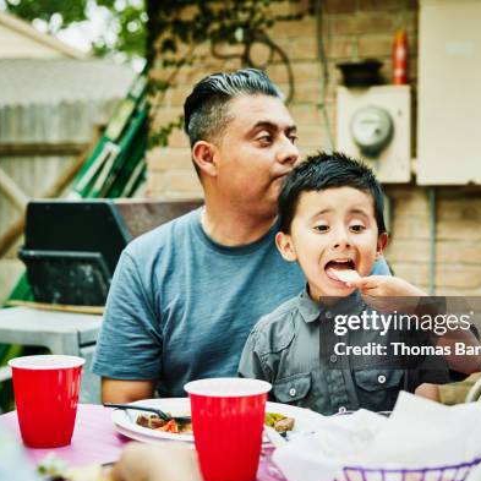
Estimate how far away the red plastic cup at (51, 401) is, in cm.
124.1
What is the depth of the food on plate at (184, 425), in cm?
128.6
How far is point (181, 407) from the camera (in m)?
1.294
